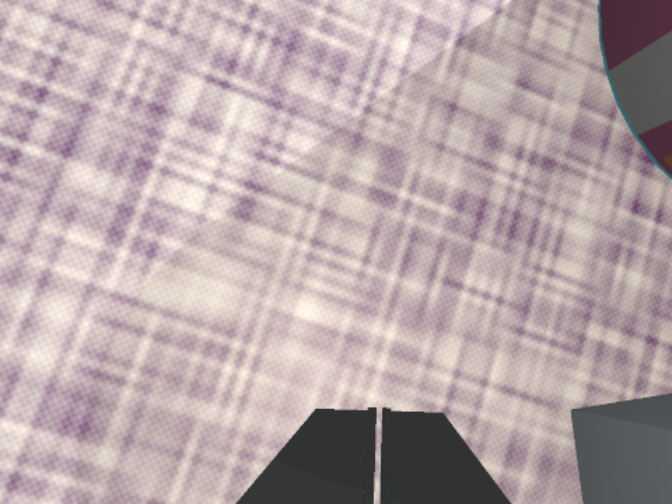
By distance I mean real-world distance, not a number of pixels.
Pixel (80, 227) and pixel (266, 52) are 4.2 centimetres apart.
Pixel (618, 146) sits 13.0 centimetres from the camera.
Seen from the camera, pixel (266, 52) lies at a depth of 11.9 centimetres.
From the viewpoint of this photo, pixel (205, 364) is 11.1 centimetres away.
The z-distance from the camera to pixel (384, 146) is 12.1 centimetres.
